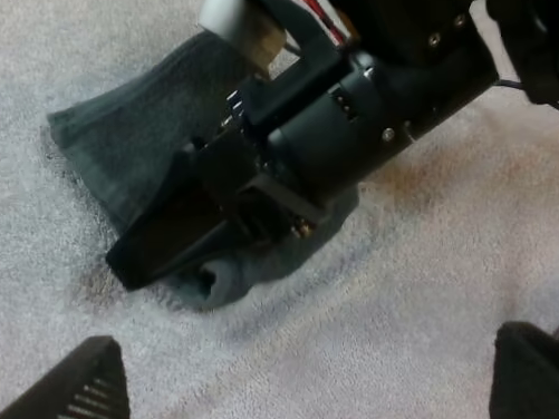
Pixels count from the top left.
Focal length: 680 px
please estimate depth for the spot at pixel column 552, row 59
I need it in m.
0.259
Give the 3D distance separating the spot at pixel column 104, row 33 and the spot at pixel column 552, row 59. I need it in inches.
11.1
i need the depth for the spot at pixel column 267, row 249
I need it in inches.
15.6
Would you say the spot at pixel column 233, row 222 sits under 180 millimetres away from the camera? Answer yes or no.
no
